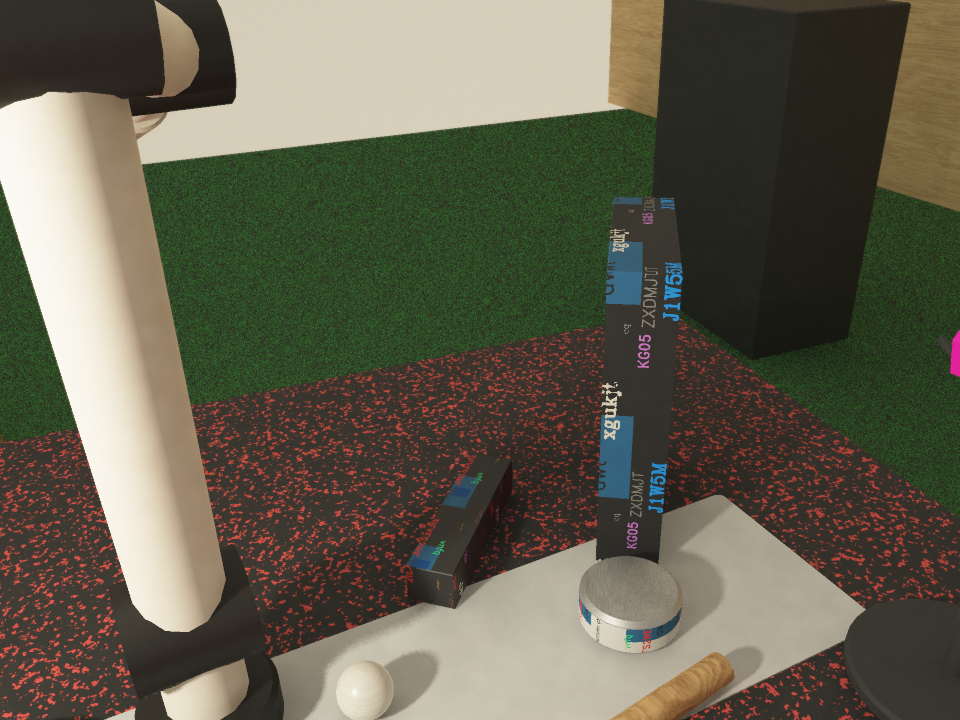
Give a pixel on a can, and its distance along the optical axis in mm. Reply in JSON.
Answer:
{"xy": [630, 604], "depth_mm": 684}

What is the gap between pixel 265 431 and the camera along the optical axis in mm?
1003

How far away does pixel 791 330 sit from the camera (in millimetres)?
2375

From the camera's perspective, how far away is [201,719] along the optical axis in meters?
0.592

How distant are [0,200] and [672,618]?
4281mm

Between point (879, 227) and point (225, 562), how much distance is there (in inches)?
129.62

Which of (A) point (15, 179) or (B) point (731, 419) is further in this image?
(B) point (731, 419)

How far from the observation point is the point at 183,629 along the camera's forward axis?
548 mm

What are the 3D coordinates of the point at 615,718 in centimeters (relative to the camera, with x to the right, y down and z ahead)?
(9.7, 25.6, 60.2)

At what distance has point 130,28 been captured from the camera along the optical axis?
333 millimetres

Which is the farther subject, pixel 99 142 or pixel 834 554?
pixel 834 554

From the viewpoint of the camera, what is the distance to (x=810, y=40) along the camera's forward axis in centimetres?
199.1

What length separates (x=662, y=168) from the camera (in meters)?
2.621

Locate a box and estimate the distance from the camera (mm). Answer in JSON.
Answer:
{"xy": [637, 375], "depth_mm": 685}

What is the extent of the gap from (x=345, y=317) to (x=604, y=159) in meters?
2.128

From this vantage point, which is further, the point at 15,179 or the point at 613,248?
the point at 613,248

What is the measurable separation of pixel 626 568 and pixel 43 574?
1.777ft

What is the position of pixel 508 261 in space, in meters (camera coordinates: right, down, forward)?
(0.105, -0.363, 3.113)

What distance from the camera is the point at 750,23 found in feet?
6.913
